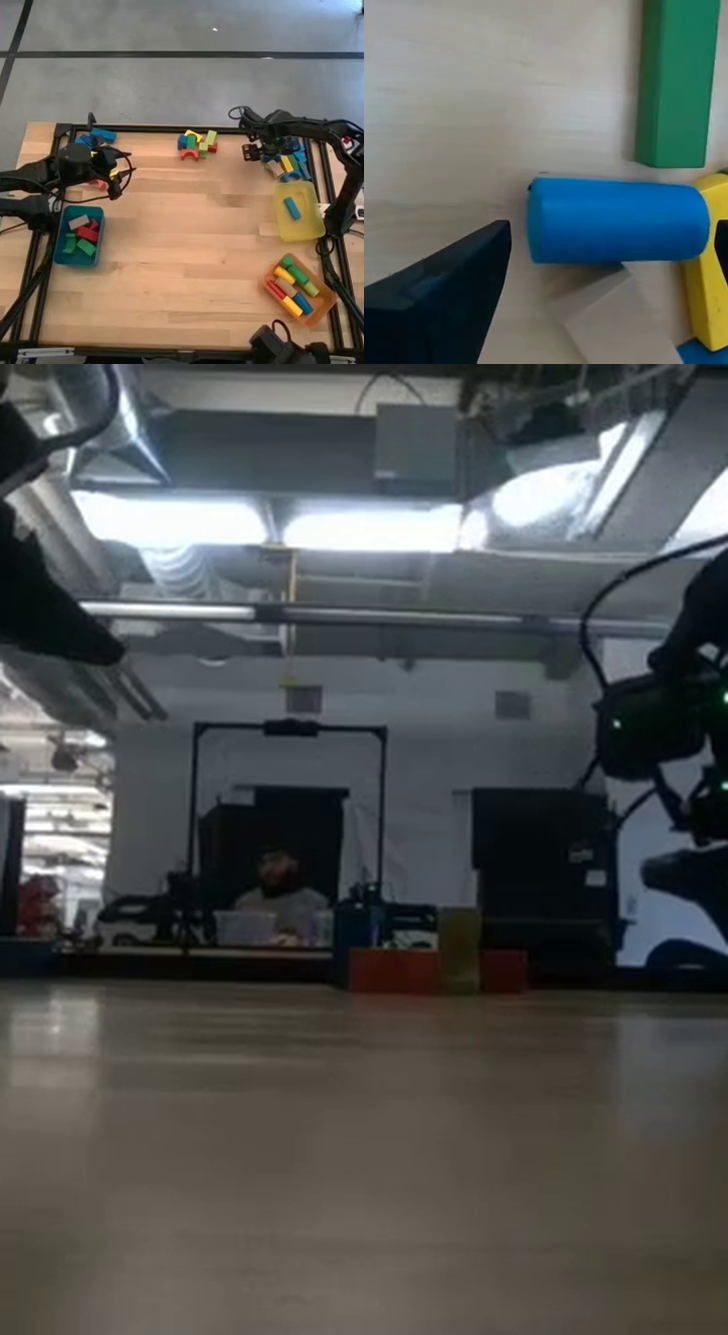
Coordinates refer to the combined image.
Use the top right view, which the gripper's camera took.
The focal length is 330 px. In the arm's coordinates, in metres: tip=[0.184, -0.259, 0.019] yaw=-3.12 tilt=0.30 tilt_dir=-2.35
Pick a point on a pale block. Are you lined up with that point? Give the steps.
Pale block: pixel (601, 313)
Spot straight below the gripper: (615, 235)
Error right in the picture ≈ -0.005 m
Error up in the picture ≈ -0.029 m
Picture right, in the arm's axes = (cos(yaw), sin(yaw)) = (cos(-3.12), sin(-3.12)) = (-1.000, -0.022)
Picture up, in the arm's axes = (-sin(yaw), cos(yaw)) = (0.022, -1.000)
Move = error right × picture right + error up × picture up = -0.005 × (-1.000, -0.022) + (-0.029) × (0.022, -1.000) = (0.004, 0.029) m
Goal = tip + move = (0.184, -0.259) + (0.004, 0.029) = (0.188, -0.230) m
Distance to move = √(0.004² + 0.029²) = 0.029 m
Lined up (within 0.02 m)? 0.029 ≥ 0.02, so no
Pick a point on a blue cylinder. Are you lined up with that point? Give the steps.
Blue cylinder: pixel (618, 221)
Spot straight below the gripper: (615, 235)
Error right in the picture ≈ 0.000 m
Error up in the picture ≈ 0.005 m
Picture right, in the arm's axes = (cos(yaw), sin(yaw)) = (cos(-3.12), sin(-3.12)) = (-1.000, -0.022)
Picture up, in the arm's axes = (-sin(yaw), cos(yaw)) = (0.022, -1.000)
Move = error right × picture right + error up × picture up = 0.000 × (-1.000, -0.022) + 0.005 × (0.022, -1.000) = (0.000, -0.005) m
Goal = tip + move = (0.184, -0.259) + (0.000, -0.005) = (0.184, -0.264) m
Distance to move = √(0.000² + (-0.005)²) = 0.005 m
Lined up (within 0.02 m)? 0.005 < 0.02, so yes
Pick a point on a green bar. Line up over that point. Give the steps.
Green bar: pixel (675, 81)
Spot straight below the gripper: (615, 235)
Error right in the picture ≈ 0.026 m
Error up in the picture ≈ 0.052 m
Picture right, in the arm's axes = (cos(yaw), sin(yaw)) = (cos(-3.12), sin(-3.12)) = (-1.000, -0.022)
Picture up, in the arm's axes = (-sin(yaw), cos(yaw)) = (0.022, -1.000)
Move = error right × picture right + error up × picture up = 0.026 × (-1.000, -0.022) + 0.052 × (0.022, -1.000) = (-0.025, -0.053) m
Goal = tip + move = (0.184, -0.259) + (-0.025, -0.053) = (0.159, -0.312) m
Distance to move = √((-0.025)² + (-0.053)²) = 0.059 m
Lined up to begin with (within 0.02 m)? 0.059 ≥ 0.02, so no
